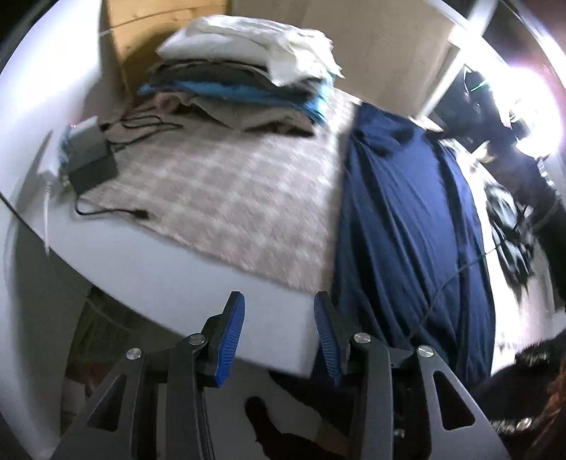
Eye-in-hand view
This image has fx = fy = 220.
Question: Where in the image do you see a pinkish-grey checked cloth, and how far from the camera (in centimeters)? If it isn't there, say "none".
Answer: (226,191), 22.3 centimeters

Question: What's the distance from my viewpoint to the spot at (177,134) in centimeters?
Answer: 25.2

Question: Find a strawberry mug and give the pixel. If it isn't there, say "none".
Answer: none

